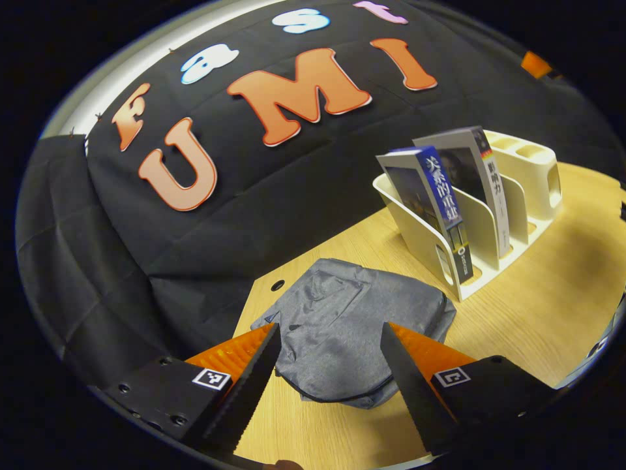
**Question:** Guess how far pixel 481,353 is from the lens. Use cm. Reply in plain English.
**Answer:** From where the picture was taken, pixel 481,353 is about 15.8 centimetres away.

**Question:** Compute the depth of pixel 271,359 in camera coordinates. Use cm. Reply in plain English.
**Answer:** Measured from the camera, pixel 271,359 is 11.3 centimetres away.

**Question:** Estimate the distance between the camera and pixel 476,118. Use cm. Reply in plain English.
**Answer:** The camera sees pixel 476,118 at a depth of 54.2 centimetres.

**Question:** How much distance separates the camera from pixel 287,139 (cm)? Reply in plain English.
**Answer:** Judging by eye, pixel 287,139 is 55.7 centimetres from the camera.

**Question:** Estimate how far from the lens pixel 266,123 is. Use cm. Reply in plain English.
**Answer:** The distance from the camera to pixel 266,123 is 52.3 centimetres.

